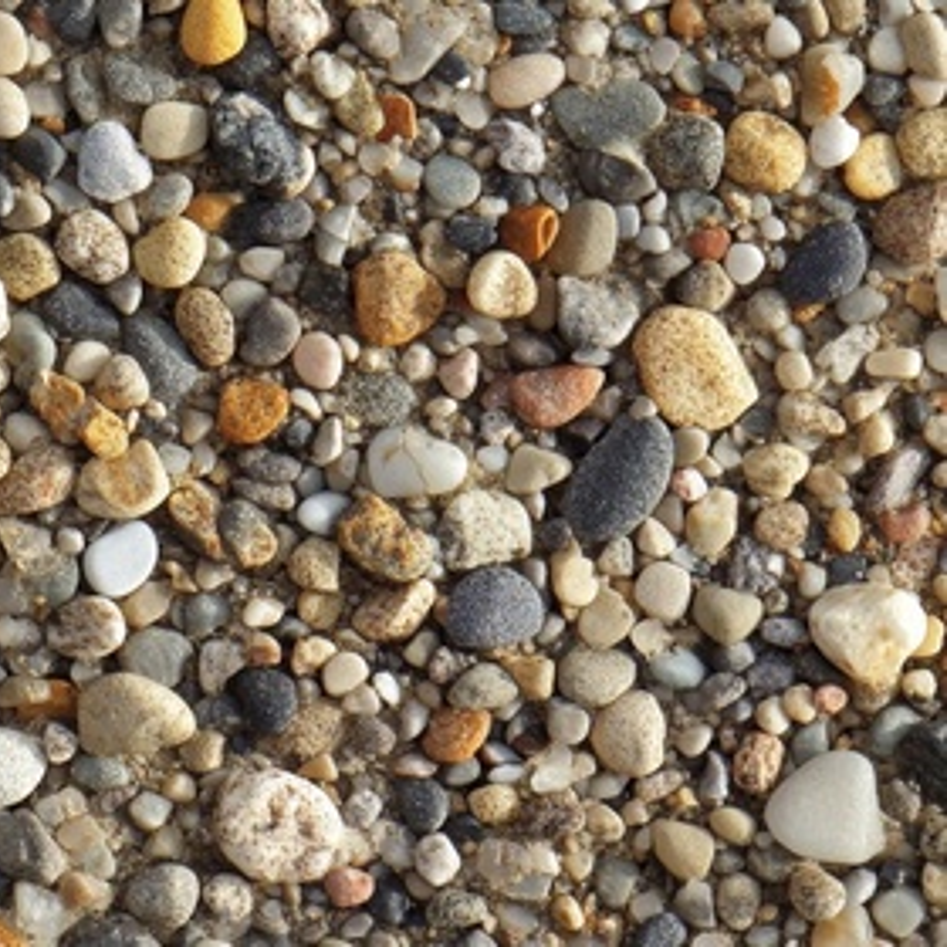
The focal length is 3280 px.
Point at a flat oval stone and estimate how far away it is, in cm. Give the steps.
Location: (620, 478)
Edge pixels: (580, 536), (661, 424)
Size in the image = sqrt((661 - 580)^2 + (536 - 424)^2) = 138 px
True size ≈ 2.5 cm
Depth = focal length * true size / size in the image = 3280 * 2.5 / 138 = 59.4 cm
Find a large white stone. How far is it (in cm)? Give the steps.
Location: (867, 630)
Edge pixels: (810, 617), (918, 644)
Size in the image = sqrt((918 - 810)^2 + (644 - 617)^2) = 111 px
True size ≈ 2.0 cm
Depth = focal length * true size / size in the image = 3280 * 2.0 / 111 = 59.1 cm
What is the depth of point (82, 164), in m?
0.581
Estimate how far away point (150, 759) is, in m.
0.584
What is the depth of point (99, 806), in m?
0.583
